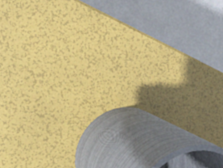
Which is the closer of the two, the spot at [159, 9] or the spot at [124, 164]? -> Looks like the spot at [124, 164].
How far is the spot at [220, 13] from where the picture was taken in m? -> Roughly 1.291 metres from the viewpoint.
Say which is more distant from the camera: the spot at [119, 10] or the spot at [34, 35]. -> That's the spot at [119, 10].
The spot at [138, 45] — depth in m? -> Depth: 0.302 metres.
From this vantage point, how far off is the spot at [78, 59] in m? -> Around 0.289 metres.
